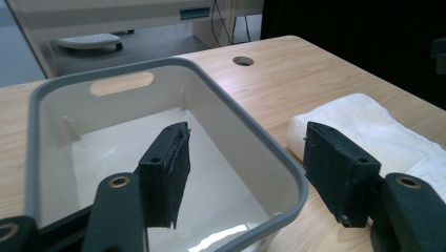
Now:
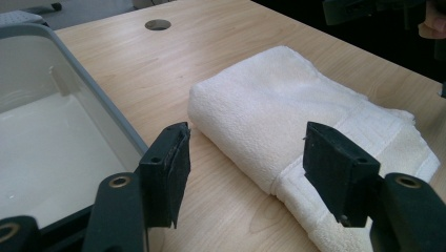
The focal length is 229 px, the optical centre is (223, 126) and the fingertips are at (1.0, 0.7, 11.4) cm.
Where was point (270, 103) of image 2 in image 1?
[360, 139]
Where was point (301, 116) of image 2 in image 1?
[387, 153]
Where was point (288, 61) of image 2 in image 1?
[368, 107]
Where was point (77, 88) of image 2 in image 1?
[194, 105]
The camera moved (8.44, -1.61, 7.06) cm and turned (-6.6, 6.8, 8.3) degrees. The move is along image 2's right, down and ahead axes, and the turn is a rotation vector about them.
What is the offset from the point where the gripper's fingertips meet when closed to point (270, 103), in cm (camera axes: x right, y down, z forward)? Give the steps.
Same point in image 1: (360, 139)
Lens distortion: small
Corrected for the turn = (360, 139) rotated by (6.6, -6.8, -8.3) degrees = (325, 96)
Parallax in x = 325 - 270 = 55 px
Pixels from centre = 325 - 223 = 102 px
Depth = (focal length · move right - pixels from centre · move ahead) / parallax = (229 · 8.44 - 102 · 7.06) / 55 = (1932.76 - 720.12) / 55 = 1212.64 / 55 = 22.0 cm
Right of the camera = (x - centre x) · depth / focal length = (270 - 223) · 22.0 / 229 = 4.5 cm
Down from the camera = (y - centre y) · depth / focal length = (103 - 126) · 22.0 / 229 = -2.2 cm
Offset = (right, down, depth) - fingertips = (4.5, -2.2, 22.0) - (1.0, 0.7, 11.4) = (3.5, -2.9, 10.6) cm
Would closing now pinch that exact spot? no
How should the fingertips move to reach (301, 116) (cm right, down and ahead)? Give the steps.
Same point in image 1: (387, 153)
Lens distortion: small
Corrected for the turn = (387, 153) rotated by (6.6, -6.8, -8.3) degrees = (349, 105)
Parallax in x = 349 - 301 = 48 px
Pixels from centre = 349 - 223 = 126 px
Depth = (focal length · move right - pixels from centre · move ahead) / parallax = (229 · 8.44 - 126 · 7.06) / 48 = (1932.76 - 889.56) / 48 = 1043.2 / 48 = 21.7 cm
Right of the camera = (x - centre x) · depth / focal length = (301 - 223) · 21.7 / 229 = 7.4 cm
Down from the camera = (y - centre y) · depth / focal length = (116 - 126) · 21.7 / 229 = -0.9 cm
Offset = (right, down, depth) - fingertips = (7.4, -0.9, 21.7) - (1.0, 0.7, 11.4) = (6.4, -1.6, 10.3) cm
Would closing now pinch that exact spot? no
